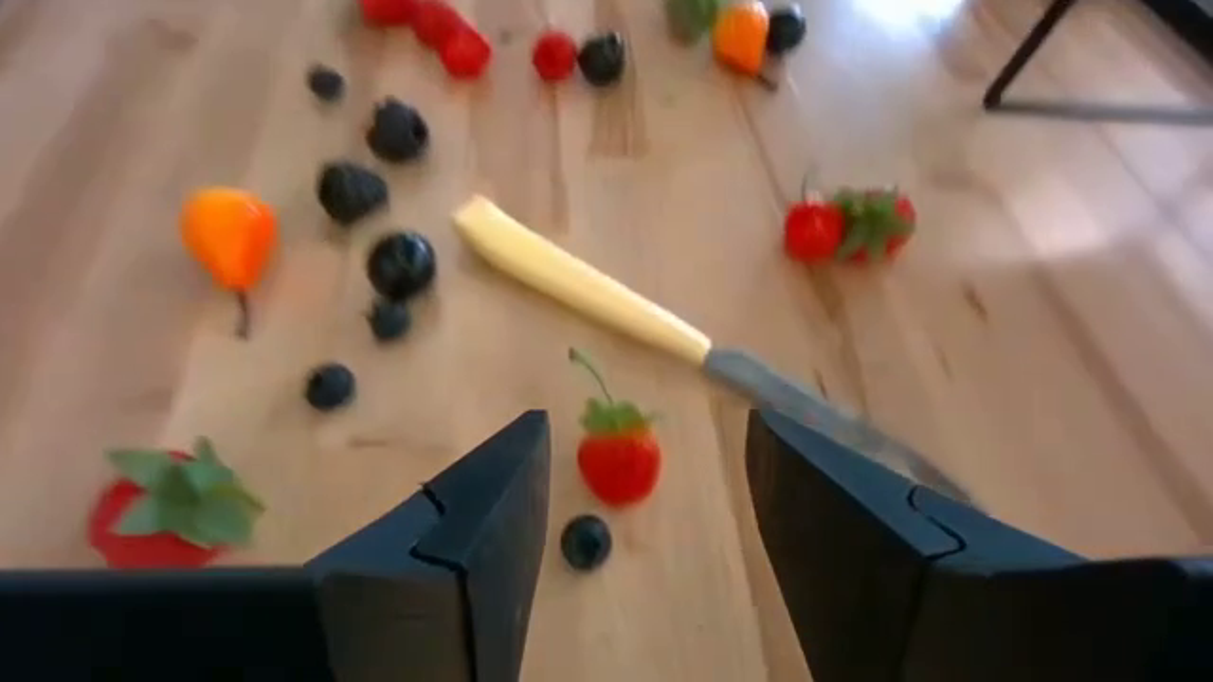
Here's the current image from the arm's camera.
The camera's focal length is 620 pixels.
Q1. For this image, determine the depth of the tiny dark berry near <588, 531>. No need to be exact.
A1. Roughly 18 cm.

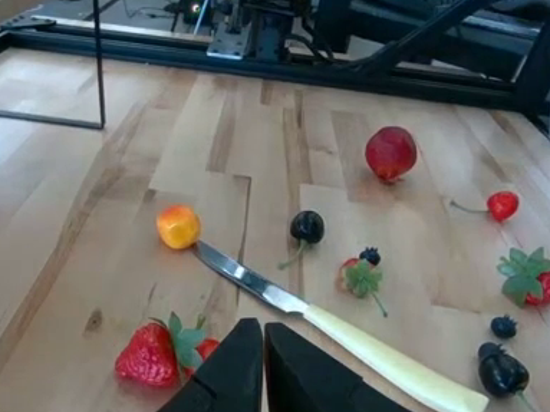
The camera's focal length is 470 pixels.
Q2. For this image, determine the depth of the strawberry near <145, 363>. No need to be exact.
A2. Roughly 23 cm.

